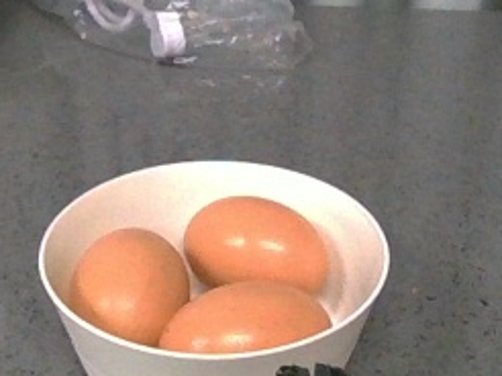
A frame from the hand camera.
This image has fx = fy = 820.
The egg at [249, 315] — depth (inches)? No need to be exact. 10 inches
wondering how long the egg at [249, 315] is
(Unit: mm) 51 millimeters
